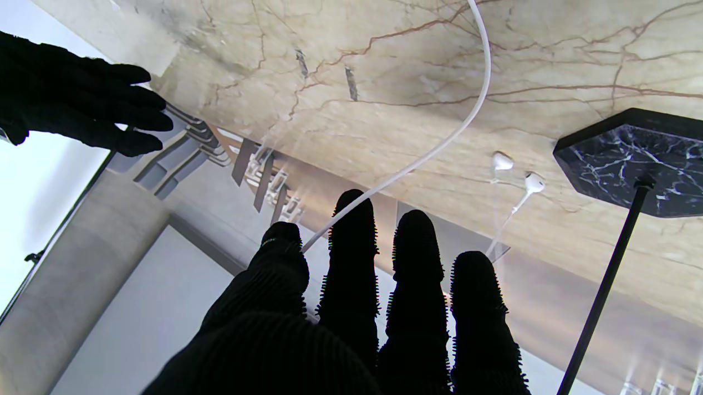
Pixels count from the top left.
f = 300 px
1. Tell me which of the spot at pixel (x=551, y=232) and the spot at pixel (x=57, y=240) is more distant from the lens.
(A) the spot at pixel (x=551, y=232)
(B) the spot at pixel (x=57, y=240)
(B) the spot at pixel (x=57, y=240)
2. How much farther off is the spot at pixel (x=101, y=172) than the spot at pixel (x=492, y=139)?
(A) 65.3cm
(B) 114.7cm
(A) 65.3cm
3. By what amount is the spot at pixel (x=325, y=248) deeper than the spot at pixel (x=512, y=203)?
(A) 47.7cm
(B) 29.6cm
(B) 29.6cm
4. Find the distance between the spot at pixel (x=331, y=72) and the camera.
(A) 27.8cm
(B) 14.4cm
(A) 27.8cm
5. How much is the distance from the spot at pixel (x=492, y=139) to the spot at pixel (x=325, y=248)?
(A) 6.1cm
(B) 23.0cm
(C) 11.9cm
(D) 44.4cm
(D) 44.4cm
